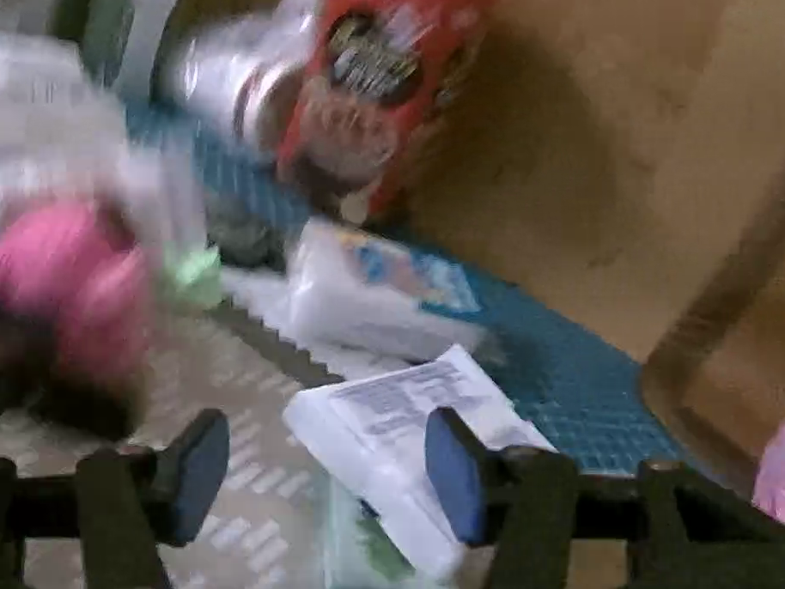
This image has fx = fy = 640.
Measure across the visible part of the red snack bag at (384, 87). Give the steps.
Real size ≈ 9.1 cm
Endpoints: (311, 57), (443, 111)
Size in pixels = sqrt((443 - 311)^2 + (111 - 57)^2) = 143 px
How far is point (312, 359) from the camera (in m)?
0.280
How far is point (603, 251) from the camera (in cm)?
44.0
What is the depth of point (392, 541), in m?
0.189
